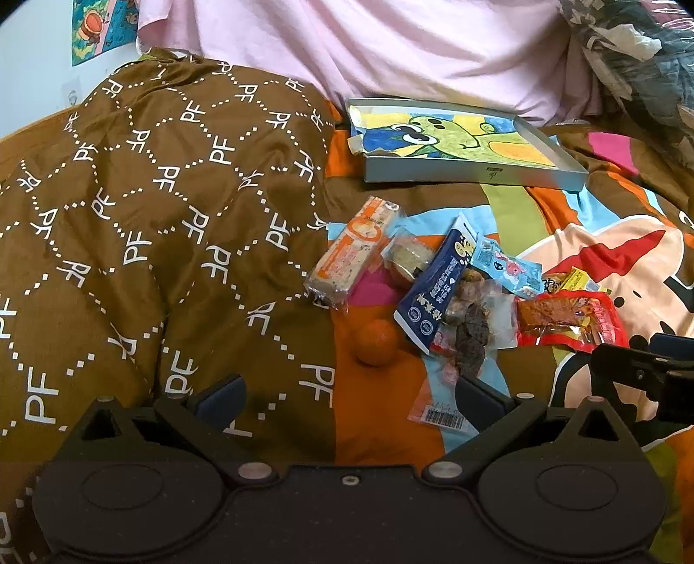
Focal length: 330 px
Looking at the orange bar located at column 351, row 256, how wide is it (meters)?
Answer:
About 0.036 m, judging by the image.
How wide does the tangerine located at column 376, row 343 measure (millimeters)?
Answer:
Best guess: 37 mm.
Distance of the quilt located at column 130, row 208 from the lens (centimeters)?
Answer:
Around 24.6 cm.
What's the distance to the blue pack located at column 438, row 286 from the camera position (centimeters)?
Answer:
Maybe 27.3 cm.
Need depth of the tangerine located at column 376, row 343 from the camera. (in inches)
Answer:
I'd say 9.3 in.
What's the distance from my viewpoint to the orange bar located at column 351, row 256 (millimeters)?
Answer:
The orange bar located at column 351, row 256 sits about 279 mm away.
